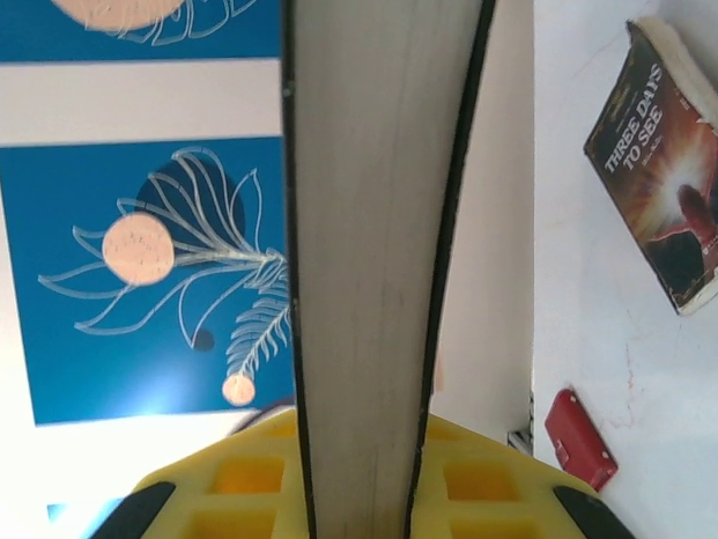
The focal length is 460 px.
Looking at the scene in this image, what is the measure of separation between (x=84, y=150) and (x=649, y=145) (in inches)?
27.40

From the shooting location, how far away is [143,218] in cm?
66.3

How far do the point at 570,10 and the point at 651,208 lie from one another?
0.873 ft

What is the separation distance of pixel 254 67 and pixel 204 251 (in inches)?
10.90

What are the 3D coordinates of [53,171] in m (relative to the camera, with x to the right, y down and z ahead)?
(-0.440, -0.141, 0.646)

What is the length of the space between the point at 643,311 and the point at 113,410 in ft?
2.38

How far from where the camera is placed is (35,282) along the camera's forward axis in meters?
0.66

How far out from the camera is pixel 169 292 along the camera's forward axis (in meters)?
0.68

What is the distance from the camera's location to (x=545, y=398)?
2.057ft

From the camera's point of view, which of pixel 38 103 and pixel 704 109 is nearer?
pixel 704 109

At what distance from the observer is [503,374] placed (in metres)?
0.73

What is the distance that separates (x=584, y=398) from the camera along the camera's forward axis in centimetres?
53.2

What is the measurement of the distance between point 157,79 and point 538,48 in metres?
0.52

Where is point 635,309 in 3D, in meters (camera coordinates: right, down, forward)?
(0.268, 0.039, 0.438)

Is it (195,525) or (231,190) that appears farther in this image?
(231,190)

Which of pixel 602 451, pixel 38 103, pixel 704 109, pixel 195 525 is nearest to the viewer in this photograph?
pixel 195 525

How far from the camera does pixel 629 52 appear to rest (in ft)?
1.30

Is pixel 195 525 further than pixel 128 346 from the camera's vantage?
No

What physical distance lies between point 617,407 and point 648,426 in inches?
1.64

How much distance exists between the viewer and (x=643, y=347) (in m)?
0.43

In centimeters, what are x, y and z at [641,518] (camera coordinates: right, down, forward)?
(27.9, 24.7, 44.6)

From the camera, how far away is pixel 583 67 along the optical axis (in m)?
0.49

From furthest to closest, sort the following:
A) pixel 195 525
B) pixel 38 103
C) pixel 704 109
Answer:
pixel 38 103 → pixel 704 109 → pixel 195 525
